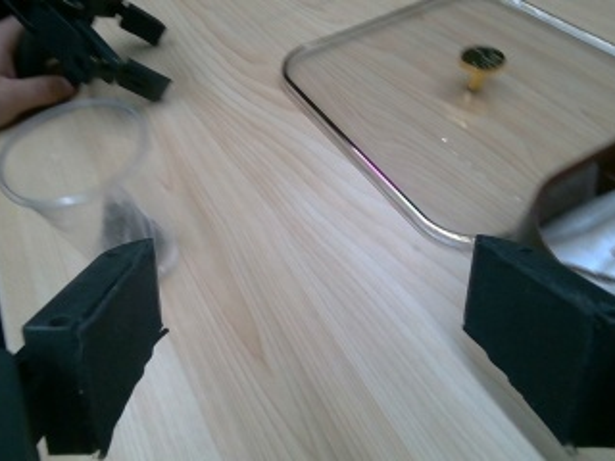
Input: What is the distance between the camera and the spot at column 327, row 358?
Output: ~21.9 cm.
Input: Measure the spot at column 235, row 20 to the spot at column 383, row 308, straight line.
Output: ~34.9 cm.
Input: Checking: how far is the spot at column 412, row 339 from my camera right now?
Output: ~22.5 cm.
